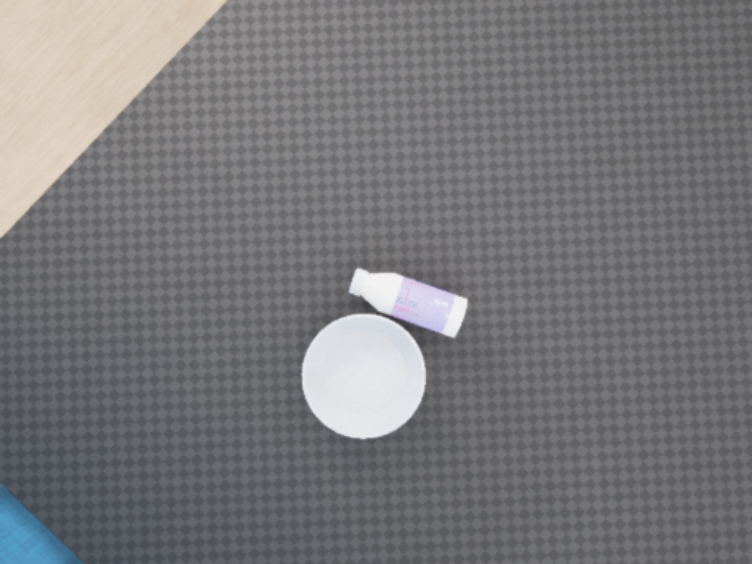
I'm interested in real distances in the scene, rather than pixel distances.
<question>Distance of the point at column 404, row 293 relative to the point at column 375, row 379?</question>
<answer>0.116 metres</answer>
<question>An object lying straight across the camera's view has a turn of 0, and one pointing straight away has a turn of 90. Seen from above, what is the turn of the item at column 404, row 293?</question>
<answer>20 deg</answer>
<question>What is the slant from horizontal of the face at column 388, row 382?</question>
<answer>0 deg</answer>
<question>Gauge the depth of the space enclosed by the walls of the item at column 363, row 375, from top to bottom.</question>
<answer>0.033 metres</answer>
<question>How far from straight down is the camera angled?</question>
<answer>3 deg</answer>
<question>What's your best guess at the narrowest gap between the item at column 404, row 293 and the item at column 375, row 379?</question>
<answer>0.008 metres</answer>
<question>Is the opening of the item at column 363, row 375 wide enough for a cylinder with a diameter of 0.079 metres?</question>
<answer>Yes</answer>
